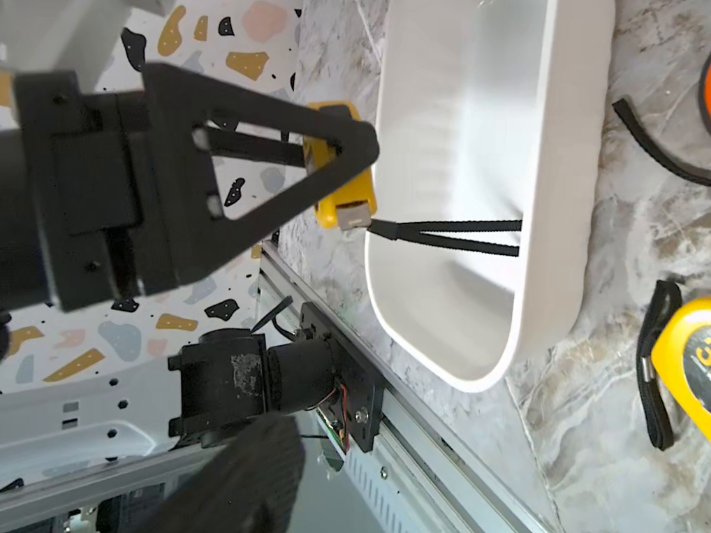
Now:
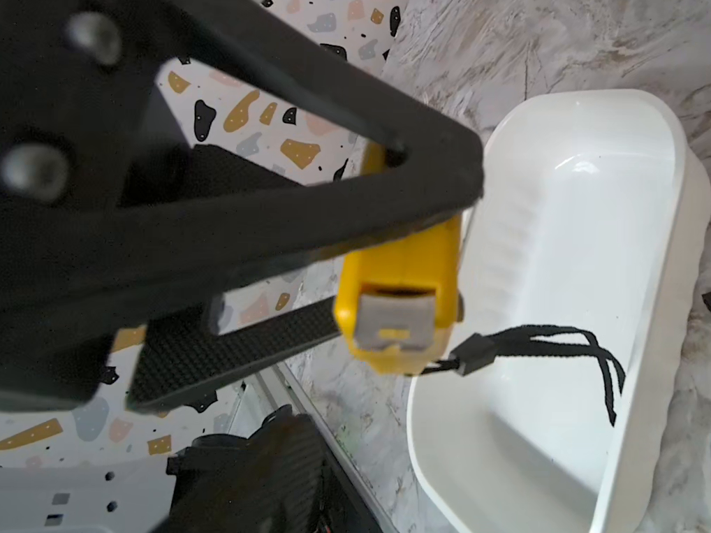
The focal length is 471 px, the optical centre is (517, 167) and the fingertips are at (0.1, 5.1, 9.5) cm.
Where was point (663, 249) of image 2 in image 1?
[548, 64]
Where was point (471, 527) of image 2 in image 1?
[428, 353]
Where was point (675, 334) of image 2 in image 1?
[585, 149]
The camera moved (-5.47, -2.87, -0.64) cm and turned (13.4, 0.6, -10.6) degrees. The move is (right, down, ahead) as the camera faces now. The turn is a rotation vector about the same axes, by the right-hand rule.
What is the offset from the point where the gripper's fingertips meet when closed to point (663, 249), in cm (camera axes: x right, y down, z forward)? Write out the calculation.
Same point in image 1: (548, 64)
Lens distortion: small
Without the rotation = (548, 64) rotated by (-13.4, -0.6, 10.6) degrees = (550, 182)
Parallax in x = 550 - 663 = -113 px
Pixels from centre = 550 - 517 = 33 px
Depth = (focal length * move right - pixels from centre * move ahead) / parallax = (471 * (-5.47) - 33 * (-0.64)) / (-113) = (-2576.37 - (-21.12)) / (-113) = -2555.25 / (-113) = 22.6 cm
Right of the camera ≈ 7.1 cm
Down from the camera ≈ 3.7 cm
Offset = (right, down, depth) - fingertips = (7.1, 3.7, 22.6) - (0.1, 5.1, 9.5) = (7.0, -1.4, 13.1) cm
Would the fingertips close on that exact spot? no
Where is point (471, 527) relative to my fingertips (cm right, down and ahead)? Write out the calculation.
Same point in image 1: (428, 353)
Lens distortion: small
Without the rotation = (428, 353) rotated by (-13.4, -0.6, 10.6) degrees = (363, 472)
Parallax in x = 363 - 471 = -108 px
Pixels from centre = 363 - 517 = -154 px
Depth = (focal length * move right - pixels from centre * move ahead) / parallax = (471 * (-5.47) - (-154) * (-0.64)) / (-108) = (-2576.37 - 98.56) / (-108) = -2674.93 / (-108) = 24.8 cm
Right of the camera ≈ -2.4 cm
Down from the camera ≈ 17.7 cm
Offset = (right, down, depth) - fingertips = (-2.4, 17.7, 24.8) - (0.1, 5.1, 9.5) = (-2.5, 12.6, 15.3) cm
Would the fingertips close on that exact spot? no
